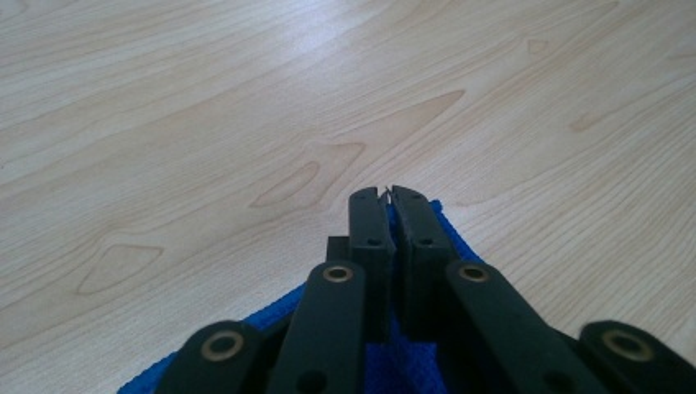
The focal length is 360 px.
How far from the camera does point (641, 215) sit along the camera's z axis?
173mm

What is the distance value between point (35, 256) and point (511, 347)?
0.530 feet

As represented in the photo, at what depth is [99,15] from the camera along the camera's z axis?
0.644 ft

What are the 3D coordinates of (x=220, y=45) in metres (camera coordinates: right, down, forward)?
(-0.071, -0.084, 0.196)

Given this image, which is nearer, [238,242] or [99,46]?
[238,242]

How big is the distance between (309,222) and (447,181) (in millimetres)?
69

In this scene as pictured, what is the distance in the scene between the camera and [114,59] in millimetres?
182

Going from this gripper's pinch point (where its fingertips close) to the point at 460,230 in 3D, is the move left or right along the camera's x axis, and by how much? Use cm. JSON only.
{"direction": "right", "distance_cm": 4.0}

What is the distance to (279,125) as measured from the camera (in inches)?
6.85

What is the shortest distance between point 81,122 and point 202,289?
10.1 cm

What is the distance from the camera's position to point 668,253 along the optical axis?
0.17 m

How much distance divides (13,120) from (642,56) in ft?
1.18

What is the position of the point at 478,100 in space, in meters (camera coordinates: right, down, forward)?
(0.072, -0.054, 0.199)

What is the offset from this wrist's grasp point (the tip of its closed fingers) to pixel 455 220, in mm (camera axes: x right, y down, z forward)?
(38, 3, 47)

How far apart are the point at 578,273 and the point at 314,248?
11.6 cm

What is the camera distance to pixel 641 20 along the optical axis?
0.847ft

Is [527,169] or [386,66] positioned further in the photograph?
[386,66]

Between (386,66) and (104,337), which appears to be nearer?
(104,337)

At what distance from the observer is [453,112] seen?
0.19m

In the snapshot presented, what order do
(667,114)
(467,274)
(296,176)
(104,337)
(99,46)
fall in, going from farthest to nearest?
(667,114) > (99,46) > (296,176) > (104,337) > (467,274)

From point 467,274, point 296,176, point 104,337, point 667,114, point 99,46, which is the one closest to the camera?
point 467,274

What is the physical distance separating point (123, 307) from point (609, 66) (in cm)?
29.6

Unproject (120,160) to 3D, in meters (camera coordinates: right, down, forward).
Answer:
(-0.100, -0.016, 0.155)

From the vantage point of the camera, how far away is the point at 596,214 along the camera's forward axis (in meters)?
0.17

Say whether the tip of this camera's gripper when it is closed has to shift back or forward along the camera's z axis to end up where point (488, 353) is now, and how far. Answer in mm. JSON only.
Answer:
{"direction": "back", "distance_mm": 59}

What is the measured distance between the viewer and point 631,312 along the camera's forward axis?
14.9 centimetres

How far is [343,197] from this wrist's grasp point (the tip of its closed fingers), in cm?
4.8
